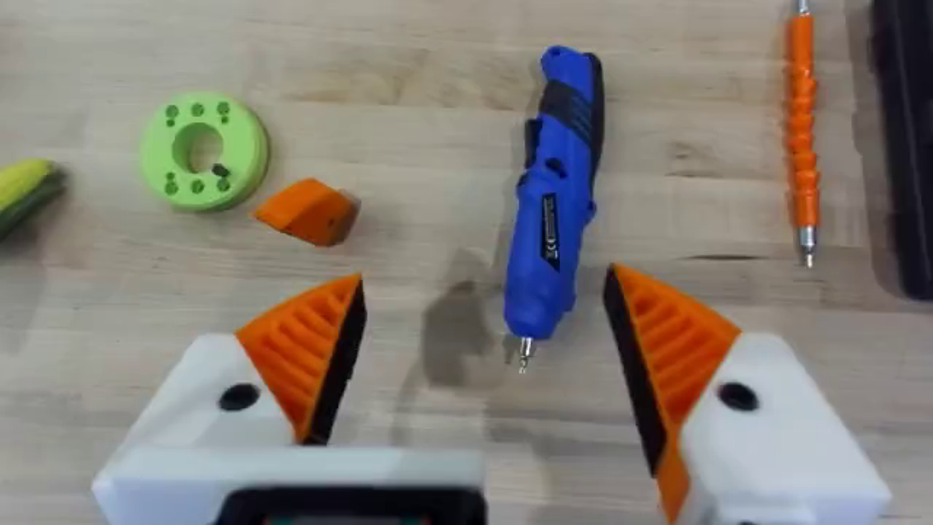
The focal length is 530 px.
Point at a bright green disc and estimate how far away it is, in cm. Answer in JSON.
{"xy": [204, 146], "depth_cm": 40.7}
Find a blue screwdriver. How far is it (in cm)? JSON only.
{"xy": [554, 219], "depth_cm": 35.0}
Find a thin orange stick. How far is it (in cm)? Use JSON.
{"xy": [801, 131], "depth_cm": 38.3}
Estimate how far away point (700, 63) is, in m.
0.403
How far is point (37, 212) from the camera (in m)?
0.407
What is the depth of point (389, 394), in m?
0.385
